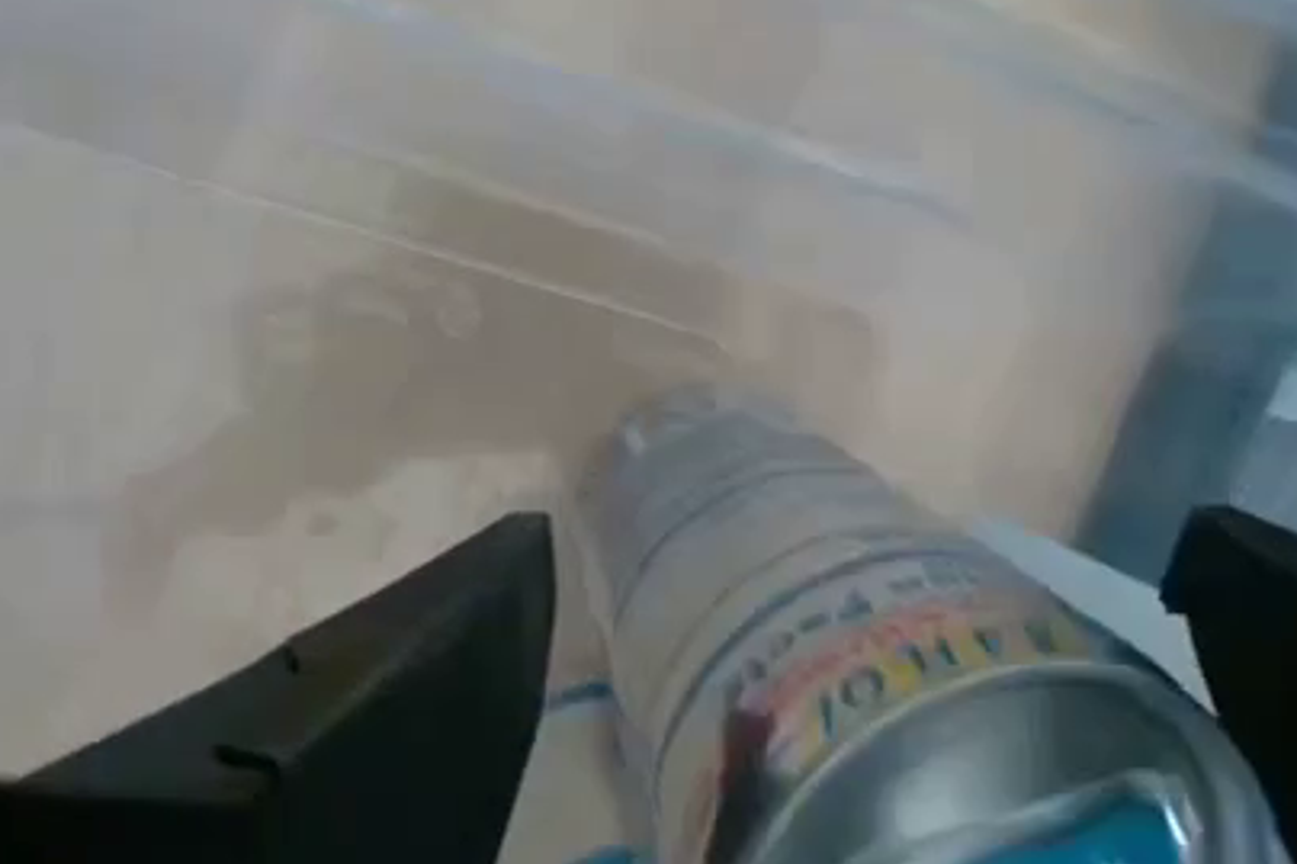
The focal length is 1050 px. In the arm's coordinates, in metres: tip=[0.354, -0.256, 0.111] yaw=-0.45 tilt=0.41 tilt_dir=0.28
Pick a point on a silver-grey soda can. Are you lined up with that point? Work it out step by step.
Silver-grey soda can: at (955, 798)
Going straight down, the gripper lands at: (858, 565)
Offset right in the image: about -0.001 m
Offset up in the image: about -0.014 m
Image right, in the arm's axes = (cos(yaw), sin(yaw)) = (cos(-0.45), sin(-0.45)) = (0.900, -0.435)
Image up, in the arm's axes = (-sin(yaw), cos(yaw)) = (0.435, 0.900)
Move = offset right * image right + offset up * image up = -0.001 * (0.900, -0.435) + (-0.014) * (0.435, 0.900) = (-0.007, -0.012) m
Goal = tip + move = (0.354, -0.256) + (-0.007, -0.012) = (0.347, -0.268) m
Length of the move = sqrt((-0.007)^2 + (-0.012)^2) = 0.014 m
Lined up (within 0.02 m)? 0.014 < 0.02, so yes
